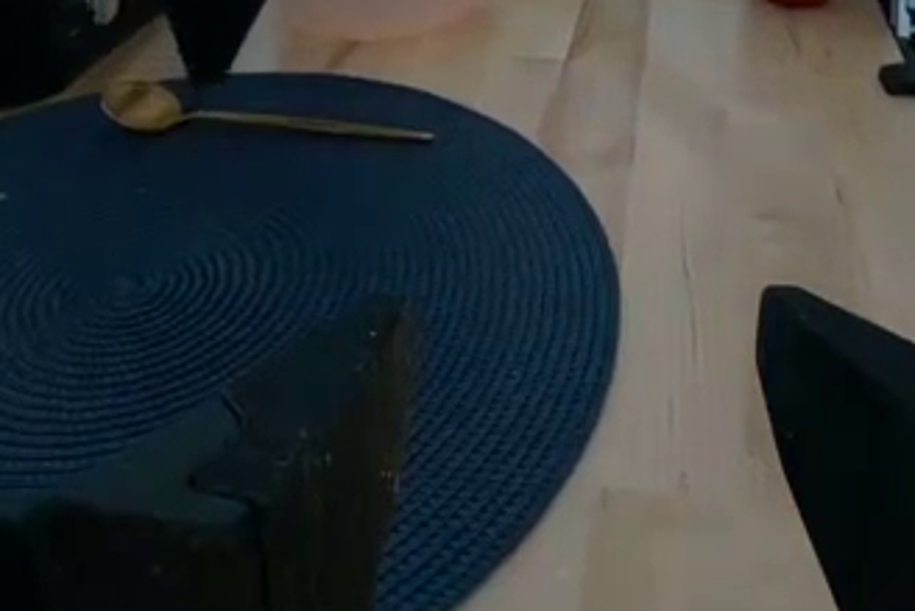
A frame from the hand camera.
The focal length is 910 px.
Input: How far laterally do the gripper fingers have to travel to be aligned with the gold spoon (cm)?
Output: left: 21.1
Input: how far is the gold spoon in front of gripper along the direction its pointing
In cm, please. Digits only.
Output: 36.5
